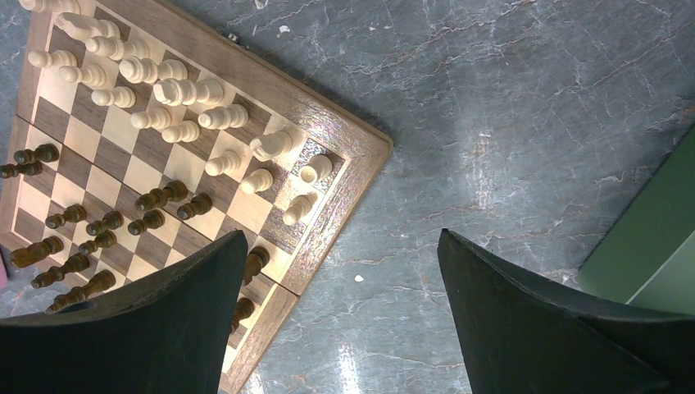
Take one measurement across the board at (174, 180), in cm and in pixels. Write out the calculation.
Physical size ≈ 28.6 cm
Endpoints: (20, 84), (316, 270)
Size in pixels = √((316 − 20)² + (270 − 84)²) = 350 px
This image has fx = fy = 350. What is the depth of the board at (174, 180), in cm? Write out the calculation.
Distance = focal length × physical size ÷ size in pixels = 350 × 28.6 ÷ 350 = 28.6 cm
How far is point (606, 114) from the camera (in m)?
0.227
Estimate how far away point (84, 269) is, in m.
0.328
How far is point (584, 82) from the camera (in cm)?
22.4
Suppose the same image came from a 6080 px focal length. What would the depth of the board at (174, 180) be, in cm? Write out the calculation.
Distance = focal length × physical size ÷ size in pixels = 6080 × 28.6 ÷ 350 = 496.8 cm
